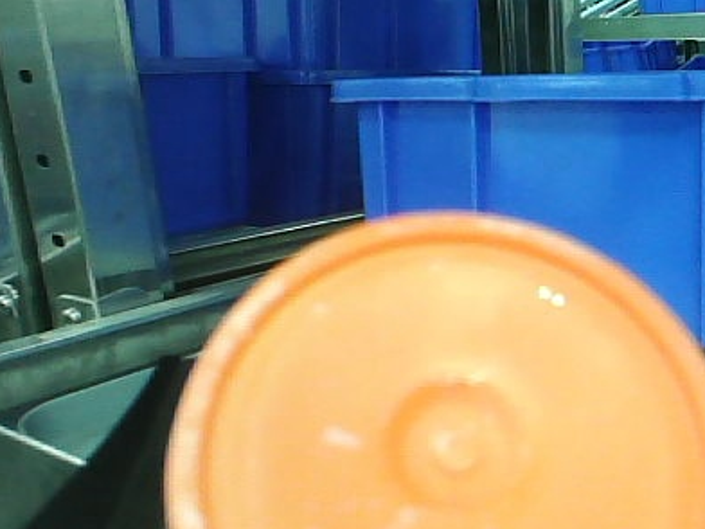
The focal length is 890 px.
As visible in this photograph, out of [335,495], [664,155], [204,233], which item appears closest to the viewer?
[335,495]

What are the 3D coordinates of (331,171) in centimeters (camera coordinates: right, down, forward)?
(-2.2, -9.6, 92.8)

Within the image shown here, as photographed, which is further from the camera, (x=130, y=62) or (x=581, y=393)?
(x=130, y=62)

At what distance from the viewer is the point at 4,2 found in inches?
19.58

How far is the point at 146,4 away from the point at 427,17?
30.6 cm

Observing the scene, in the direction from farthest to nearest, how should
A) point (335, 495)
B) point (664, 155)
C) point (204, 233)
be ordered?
point (204, 233), point (664, 155), point (335, 495)

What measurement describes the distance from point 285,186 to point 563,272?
33.27 inches

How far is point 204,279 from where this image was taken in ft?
2.409

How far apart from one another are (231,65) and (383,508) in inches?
32.26

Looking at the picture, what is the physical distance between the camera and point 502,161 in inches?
20.60

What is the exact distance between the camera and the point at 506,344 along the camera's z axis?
95 millimetres

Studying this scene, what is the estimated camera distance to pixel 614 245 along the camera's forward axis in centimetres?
49.0

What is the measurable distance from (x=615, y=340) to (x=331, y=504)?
0.110 ft

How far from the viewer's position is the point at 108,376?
52.3 cm

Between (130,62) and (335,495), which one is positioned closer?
(335,495)

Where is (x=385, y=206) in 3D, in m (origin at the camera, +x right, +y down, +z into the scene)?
(0.022, -0.039, 0.591)

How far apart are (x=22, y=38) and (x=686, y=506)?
48.8cm

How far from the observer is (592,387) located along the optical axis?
0.302 ft

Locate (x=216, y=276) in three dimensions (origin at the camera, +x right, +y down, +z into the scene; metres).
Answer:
(-0.110, 0.009, 0.747)

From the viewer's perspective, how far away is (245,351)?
0.313 ft

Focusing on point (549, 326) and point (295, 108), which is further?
point (295, 108)

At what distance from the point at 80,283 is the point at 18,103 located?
110 millimetres

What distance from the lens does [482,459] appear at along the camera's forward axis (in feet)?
0.295
